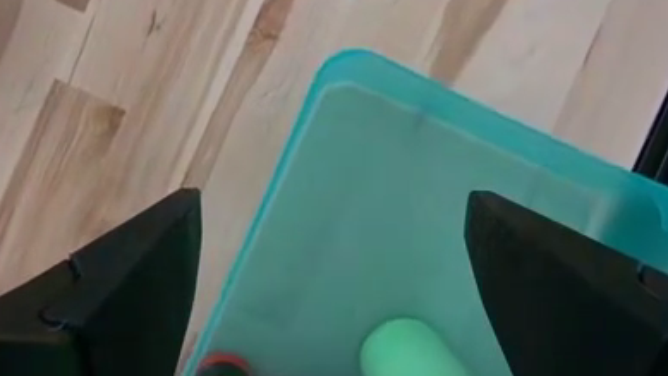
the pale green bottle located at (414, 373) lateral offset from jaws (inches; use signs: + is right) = 2.0
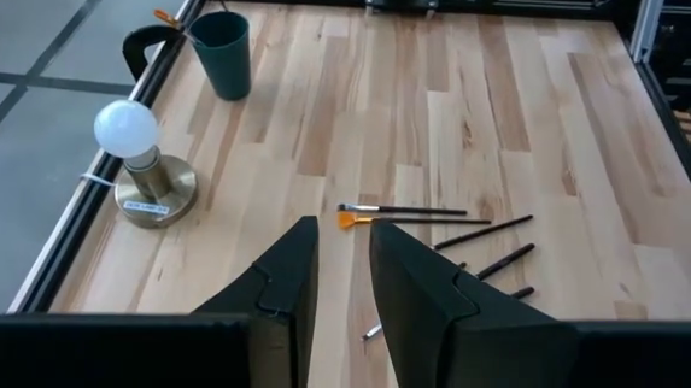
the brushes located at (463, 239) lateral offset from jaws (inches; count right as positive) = 6.5
